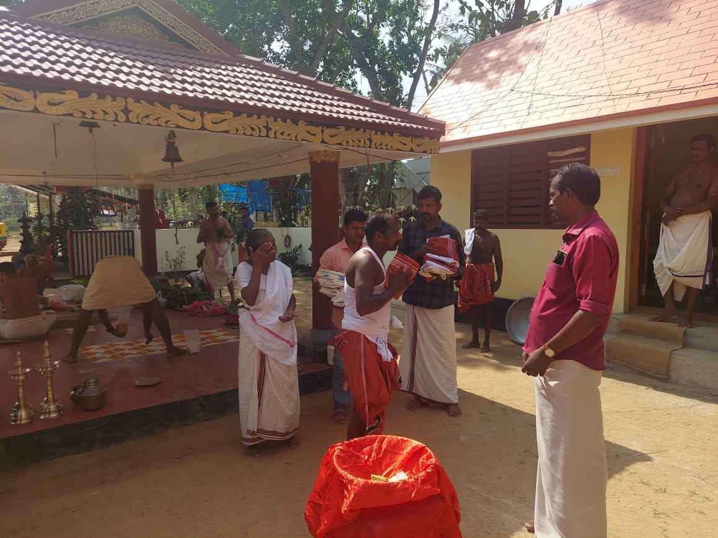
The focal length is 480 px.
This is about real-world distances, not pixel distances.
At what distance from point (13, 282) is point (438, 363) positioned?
4.88m

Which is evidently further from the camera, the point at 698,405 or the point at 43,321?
the point at 43,321

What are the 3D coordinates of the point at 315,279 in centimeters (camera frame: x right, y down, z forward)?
(-39, 10, 436)

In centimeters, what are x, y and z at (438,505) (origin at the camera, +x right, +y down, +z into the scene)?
(28, 83, 168)

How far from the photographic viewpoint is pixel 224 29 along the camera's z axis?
48.4ft

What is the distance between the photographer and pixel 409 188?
63.3ft

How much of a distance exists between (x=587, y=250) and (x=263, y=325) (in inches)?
91.3

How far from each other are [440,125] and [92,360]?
188 inches

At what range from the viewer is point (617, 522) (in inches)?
111

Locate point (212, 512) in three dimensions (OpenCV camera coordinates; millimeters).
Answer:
(-904, 1505, 2971)

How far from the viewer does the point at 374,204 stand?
14570 millimetres

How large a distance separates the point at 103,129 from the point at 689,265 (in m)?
7.09

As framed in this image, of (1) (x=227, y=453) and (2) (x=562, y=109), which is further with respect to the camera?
(2) (x=562, y=109)

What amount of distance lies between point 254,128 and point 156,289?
227 inches

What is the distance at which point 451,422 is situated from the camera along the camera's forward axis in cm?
428

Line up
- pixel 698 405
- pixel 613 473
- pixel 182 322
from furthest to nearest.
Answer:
1. pixel 182 322
2. pixel 698 405
3. pixel 613 473

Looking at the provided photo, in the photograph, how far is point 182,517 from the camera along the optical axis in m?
2.92

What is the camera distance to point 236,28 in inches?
583

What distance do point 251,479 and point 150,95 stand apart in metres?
2.89

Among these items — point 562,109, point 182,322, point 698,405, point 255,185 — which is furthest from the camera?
point 255,185

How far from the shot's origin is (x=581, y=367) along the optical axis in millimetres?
2307

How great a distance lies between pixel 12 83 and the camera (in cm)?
311
